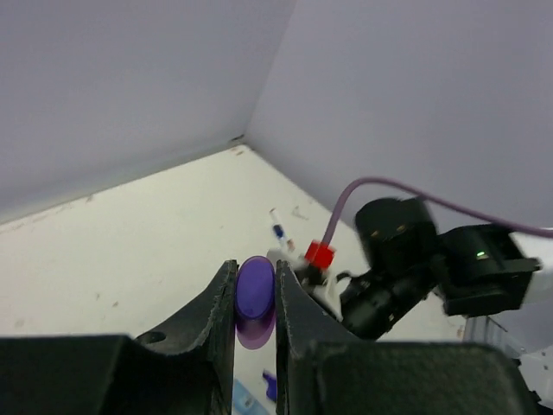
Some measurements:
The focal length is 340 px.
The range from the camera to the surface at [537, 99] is 24 in.
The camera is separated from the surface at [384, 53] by 28 in.
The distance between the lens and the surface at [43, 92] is 18 in.
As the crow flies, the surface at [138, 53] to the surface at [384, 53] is 19 in.
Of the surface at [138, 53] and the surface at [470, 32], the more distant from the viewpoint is the surface at [470, 32].
